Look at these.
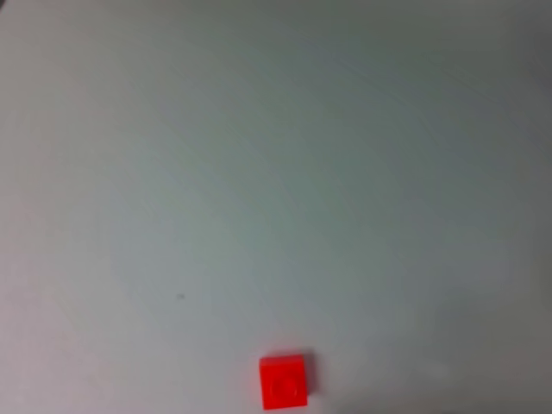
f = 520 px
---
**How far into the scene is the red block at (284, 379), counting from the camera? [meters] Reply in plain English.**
In this image, the depth of the red block at (284, 379) is roughly 0.185 m.

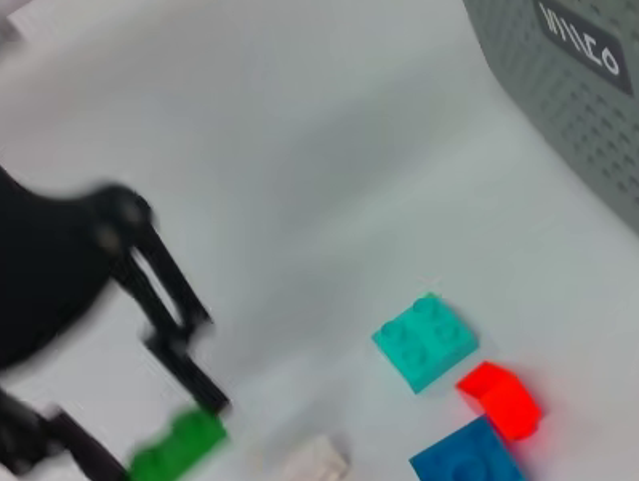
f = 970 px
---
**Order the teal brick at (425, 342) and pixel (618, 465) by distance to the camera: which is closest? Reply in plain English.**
The nearer to the camera, of the teal brick at (425, 342) and pixel (618, 465), is pixel (618, 465).

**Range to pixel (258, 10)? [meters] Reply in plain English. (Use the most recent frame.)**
The z-distance from the camera to pixel (258, 10) is 0.615 m.

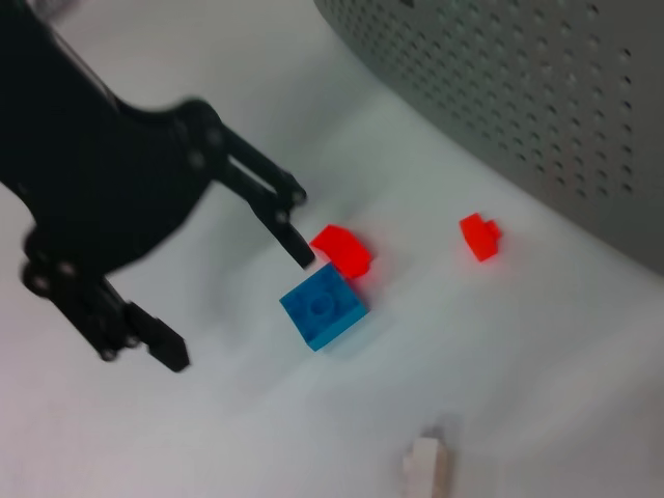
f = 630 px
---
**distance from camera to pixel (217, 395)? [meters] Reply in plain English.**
Measured from the camera, pixel (217, 395) is 0.310 m away.

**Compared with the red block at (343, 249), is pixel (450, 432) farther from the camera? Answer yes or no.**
No.

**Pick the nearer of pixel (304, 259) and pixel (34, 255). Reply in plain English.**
Weighing pixel (304, 259) against pixel (34, 255) for camera distance, the nearer is pixel (34, 255).

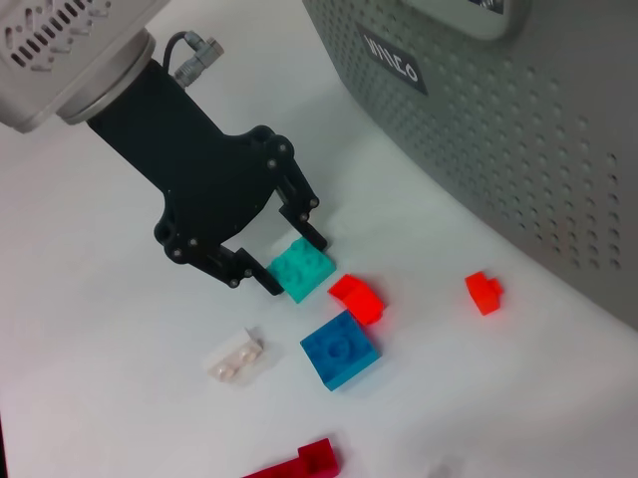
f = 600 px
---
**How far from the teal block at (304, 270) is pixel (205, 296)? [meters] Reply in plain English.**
The distance separating pixel (205, 296) and the teal block at (304, 270) is roughly 0.075 m.

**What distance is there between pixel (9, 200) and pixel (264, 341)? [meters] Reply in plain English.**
Pixel (9, 200) and pixel (264, 341) sit about 0.330 m from each other.

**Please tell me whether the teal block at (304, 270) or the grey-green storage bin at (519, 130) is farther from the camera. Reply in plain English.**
Of the teal block at (304, 270) and the grey-green storage bin at (519, 130), the more remote from the camera is the teal block.

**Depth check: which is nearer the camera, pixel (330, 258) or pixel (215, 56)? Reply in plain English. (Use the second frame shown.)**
Between pixel (330, 258) and pixel (215, 56), the one closer to the camera is pixel (330, 258).

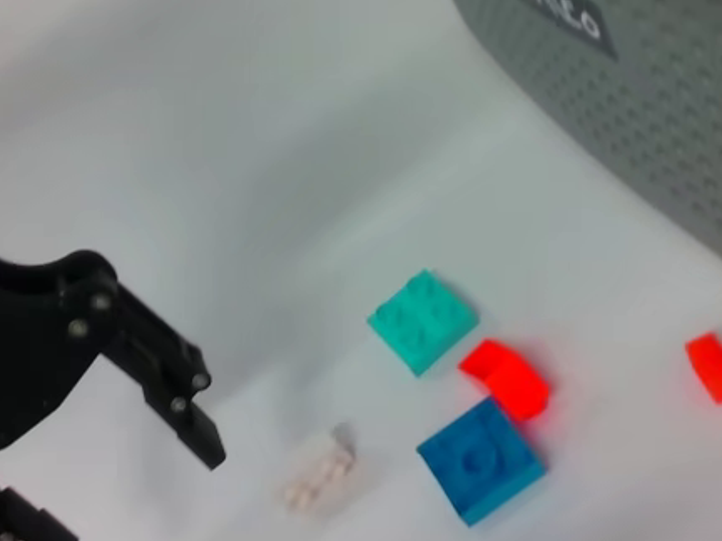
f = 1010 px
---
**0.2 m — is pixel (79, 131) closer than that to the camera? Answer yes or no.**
No.

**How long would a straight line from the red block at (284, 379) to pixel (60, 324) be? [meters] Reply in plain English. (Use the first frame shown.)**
Going straight from the red block at (284, 379) to pixel (60, 324) covers 0.082 m.

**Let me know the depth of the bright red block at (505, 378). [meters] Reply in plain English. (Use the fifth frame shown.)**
The camera is separated from the bright red block at (505, 378) by 0.346 m.

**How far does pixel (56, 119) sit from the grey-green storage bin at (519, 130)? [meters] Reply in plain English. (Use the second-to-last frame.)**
The estimated distance from pixel (56, 119) to the grey-green storage bin at (519, 130) is 0.505 m.

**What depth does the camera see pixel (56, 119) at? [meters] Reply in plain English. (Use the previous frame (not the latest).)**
The z-distance from the camera to pixel (56, 119) is 0.596 m.

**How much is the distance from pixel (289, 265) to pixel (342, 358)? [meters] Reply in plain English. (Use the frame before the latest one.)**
The distance of pixel (289, 265) from pixel (342, 358) is about 0.075 m.

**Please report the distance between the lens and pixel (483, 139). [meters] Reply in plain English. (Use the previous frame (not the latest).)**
Pixel (483, 139) is at a depth of 0.255 m.

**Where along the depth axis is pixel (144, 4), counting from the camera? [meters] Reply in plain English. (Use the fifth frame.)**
The camera sees pixel (144, 4) at a depth of 0.626 m.

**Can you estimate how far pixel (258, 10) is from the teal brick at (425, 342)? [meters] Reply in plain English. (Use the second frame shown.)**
The segment joining the teal brick at (425, 342) and pixel (258, 10) has a length of 0.309 m.

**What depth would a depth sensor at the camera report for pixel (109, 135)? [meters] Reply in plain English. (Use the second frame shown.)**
The depth of pixel (109, 135) is 0.596 m.

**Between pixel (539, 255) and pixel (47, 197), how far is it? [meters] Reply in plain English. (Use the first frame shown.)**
Going straight from pixel (47, 197) to pixel (539, 255) covers 0.179 m.

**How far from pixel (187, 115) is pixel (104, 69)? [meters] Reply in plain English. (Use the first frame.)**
The estimated distance from pixel (187, 115) to pixel (104, 69) is 0.034 m.

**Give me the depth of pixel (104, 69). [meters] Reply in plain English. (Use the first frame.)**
The distance from the camera to pixel (104, 69) is 0.191 m.

